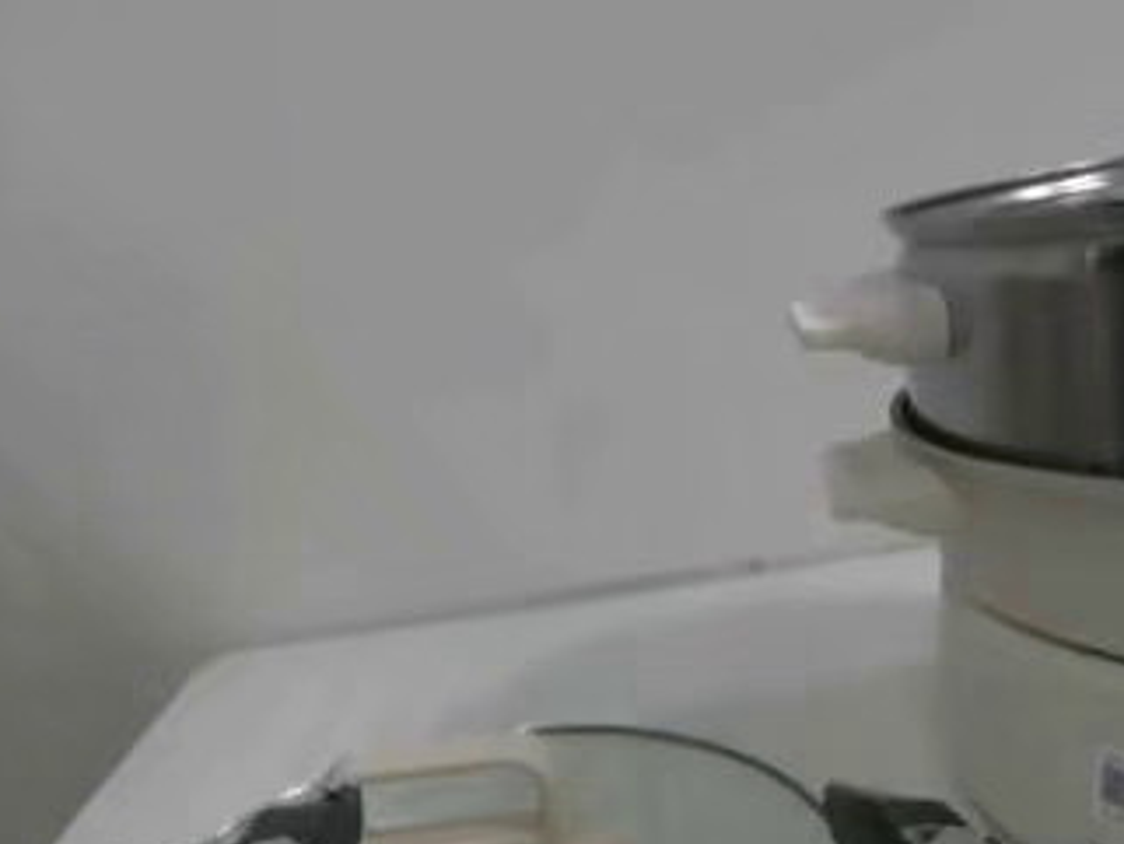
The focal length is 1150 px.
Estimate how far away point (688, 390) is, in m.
0.704
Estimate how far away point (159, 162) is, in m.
0.681
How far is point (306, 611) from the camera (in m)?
0.755
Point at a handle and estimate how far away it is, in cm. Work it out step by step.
Position in the image: (880, 316)
Endpoints: (806, 301), (954, 329)
Span in pixels = √((954 - 806)² + (329 - 301)²) = 151 px
True span ≈ 5.0 cm
Distance from the camera = focal length · true span / span in pixels = 1150 · 5.0 / 151 = 38.1 cm
